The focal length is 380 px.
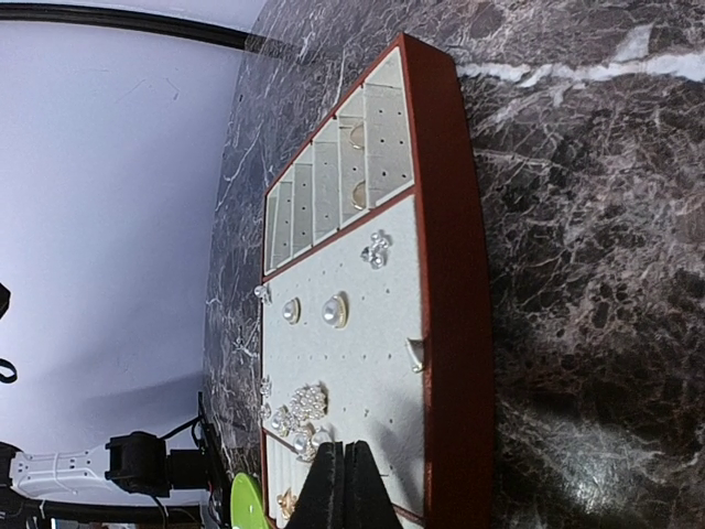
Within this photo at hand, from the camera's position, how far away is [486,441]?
0.091m

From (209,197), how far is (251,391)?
464mm

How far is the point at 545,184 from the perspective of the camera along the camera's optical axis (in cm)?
8.8

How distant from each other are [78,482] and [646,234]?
2.042ft

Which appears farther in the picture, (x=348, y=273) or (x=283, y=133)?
(x=283, y=133)

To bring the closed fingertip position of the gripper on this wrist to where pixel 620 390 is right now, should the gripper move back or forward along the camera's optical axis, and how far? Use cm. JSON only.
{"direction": "back", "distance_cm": 3.0}

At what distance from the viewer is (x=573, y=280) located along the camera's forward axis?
7.9 cm

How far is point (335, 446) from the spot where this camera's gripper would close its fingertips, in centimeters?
1.0

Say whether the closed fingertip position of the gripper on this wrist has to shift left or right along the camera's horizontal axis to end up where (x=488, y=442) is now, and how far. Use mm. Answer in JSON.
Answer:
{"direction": "right", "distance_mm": 40}

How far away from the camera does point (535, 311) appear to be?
88 millimetres

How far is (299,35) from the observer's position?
0.306 metres

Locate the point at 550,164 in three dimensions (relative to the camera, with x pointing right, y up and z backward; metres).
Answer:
(0.055, 0.026, -0.086)

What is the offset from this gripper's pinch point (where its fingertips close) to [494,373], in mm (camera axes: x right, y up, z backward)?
(42, 22, -3)

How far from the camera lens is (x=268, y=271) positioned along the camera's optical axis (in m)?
0.223

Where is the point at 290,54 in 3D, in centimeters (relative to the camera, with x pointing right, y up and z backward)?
(-5.0, 20.4, -32.4)

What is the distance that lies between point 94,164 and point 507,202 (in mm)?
712

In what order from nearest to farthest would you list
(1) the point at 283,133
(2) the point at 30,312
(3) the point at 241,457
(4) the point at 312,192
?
(4) the point at 312,192 → (1) the point at 283,133 → (3) the point at 241,457 → (2) the point at 30,312

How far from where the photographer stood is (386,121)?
0.127 metres

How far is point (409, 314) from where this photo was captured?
0.098m

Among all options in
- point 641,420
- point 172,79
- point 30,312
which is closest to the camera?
point 641,420

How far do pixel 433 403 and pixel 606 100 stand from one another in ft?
0.283

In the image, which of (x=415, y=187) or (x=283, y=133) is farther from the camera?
(x=283, y=133)

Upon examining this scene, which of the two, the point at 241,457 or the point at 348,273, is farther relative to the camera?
the point at 241,457

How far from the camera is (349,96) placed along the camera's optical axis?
143 millimetres

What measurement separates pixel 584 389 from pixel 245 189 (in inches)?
15.86

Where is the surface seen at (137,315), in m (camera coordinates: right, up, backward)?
(-0.377, -0.093, -0.621)

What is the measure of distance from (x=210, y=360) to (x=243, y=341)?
22.1cm
